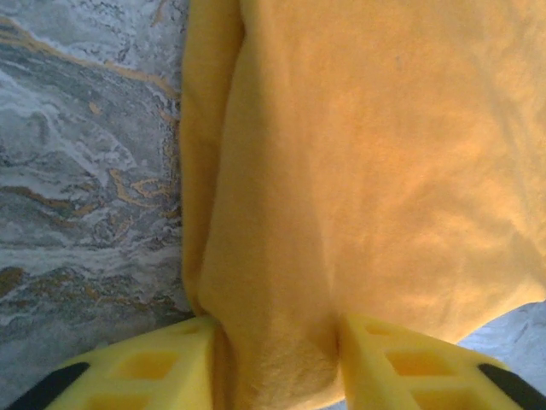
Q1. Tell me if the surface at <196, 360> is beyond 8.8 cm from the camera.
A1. No

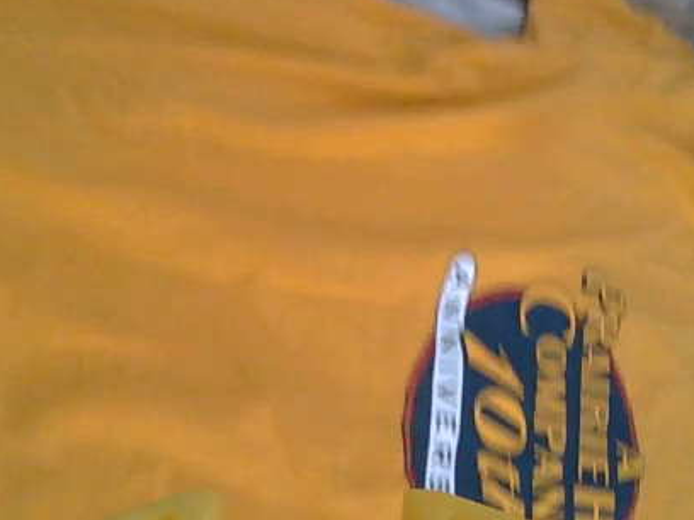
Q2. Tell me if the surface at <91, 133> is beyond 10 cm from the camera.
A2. Yes

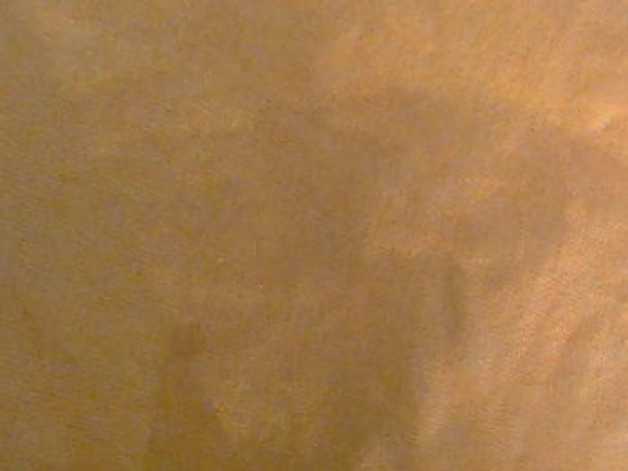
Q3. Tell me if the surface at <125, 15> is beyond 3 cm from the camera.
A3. Yes

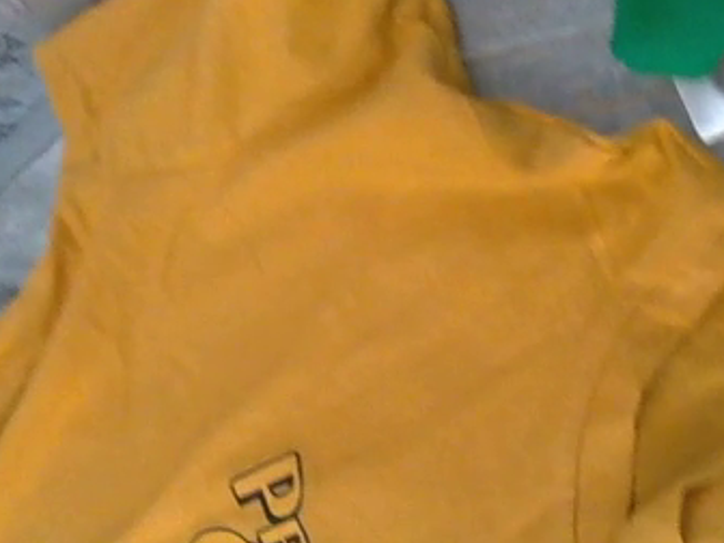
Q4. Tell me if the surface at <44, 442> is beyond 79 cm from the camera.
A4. No

